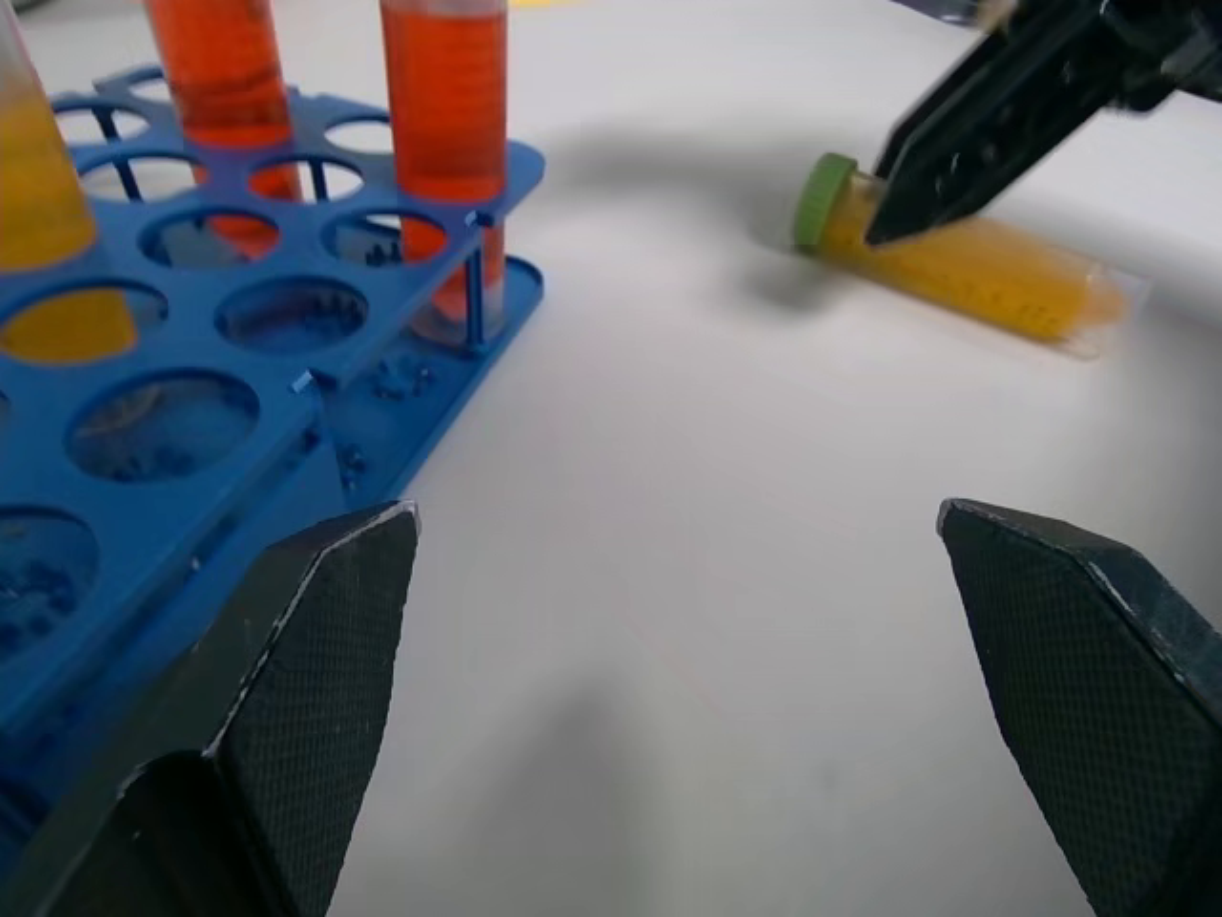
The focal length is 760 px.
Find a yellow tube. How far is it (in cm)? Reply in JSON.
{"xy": [982, 268], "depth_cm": 25.1}
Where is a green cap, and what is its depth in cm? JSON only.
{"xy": [833, 170], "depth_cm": 26.1}
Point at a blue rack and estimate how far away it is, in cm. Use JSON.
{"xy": [281, 402], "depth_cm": 12.5}
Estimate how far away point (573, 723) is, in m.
0.14
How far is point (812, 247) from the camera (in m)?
0.28
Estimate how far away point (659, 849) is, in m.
0.12
